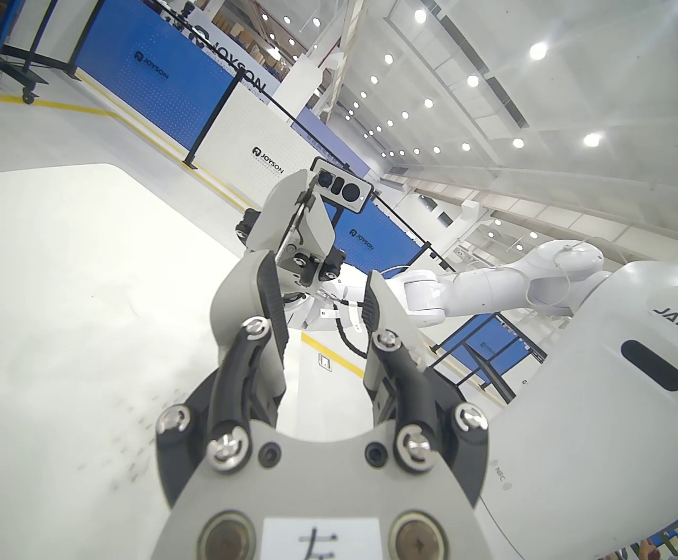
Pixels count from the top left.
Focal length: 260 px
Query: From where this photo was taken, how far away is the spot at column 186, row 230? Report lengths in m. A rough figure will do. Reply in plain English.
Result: 0.6 m, roughly.
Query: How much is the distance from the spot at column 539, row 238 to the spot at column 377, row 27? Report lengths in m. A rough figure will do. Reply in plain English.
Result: About 6.2 m.
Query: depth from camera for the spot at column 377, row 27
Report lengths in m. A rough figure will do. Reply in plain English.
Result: The camera is 5.1 m from the spot at column 377, row 27.
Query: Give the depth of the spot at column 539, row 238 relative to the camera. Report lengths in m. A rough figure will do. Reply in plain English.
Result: Somewhere near 6.3 m.
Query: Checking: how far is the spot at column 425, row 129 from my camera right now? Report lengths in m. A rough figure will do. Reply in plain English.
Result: It's roughly 7.0 m from the lens.
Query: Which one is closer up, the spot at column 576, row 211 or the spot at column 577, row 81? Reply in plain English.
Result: The spot at column 577, row 81 is in front.
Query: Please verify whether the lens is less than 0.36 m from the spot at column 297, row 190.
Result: yes
